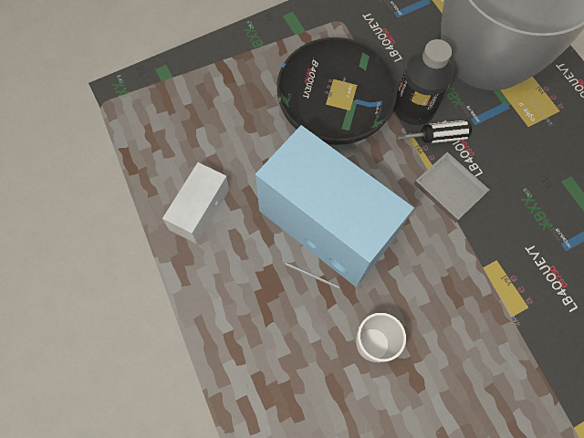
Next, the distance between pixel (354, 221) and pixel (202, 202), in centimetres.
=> 18.4
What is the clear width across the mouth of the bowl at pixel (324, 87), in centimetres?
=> 14.3
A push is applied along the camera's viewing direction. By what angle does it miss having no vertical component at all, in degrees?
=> 70
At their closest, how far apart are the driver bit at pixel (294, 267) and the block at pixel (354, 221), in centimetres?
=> 1.2
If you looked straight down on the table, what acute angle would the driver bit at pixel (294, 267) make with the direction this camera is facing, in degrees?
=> 68
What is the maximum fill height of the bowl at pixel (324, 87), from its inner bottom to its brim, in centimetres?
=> 3.9
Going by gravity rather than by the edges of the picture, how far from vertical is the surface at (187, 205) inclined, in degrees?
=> 90
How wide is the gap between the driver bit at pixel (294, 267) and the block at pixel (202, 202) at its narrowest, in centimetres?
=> 10.4
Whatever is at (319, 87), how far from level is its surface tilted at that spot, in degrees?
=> 0
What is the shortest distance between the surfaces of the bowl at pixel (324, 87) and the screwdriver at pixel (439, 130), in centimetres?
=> 2.5
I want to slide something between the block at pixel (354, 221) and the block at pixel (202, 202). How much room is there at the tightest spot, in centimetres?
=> 4.6
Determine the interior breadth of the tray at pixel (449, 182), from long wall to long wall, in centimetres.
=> 5.3
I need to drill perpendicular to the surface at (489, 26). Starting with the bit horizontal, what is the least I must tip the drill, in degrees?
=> 0
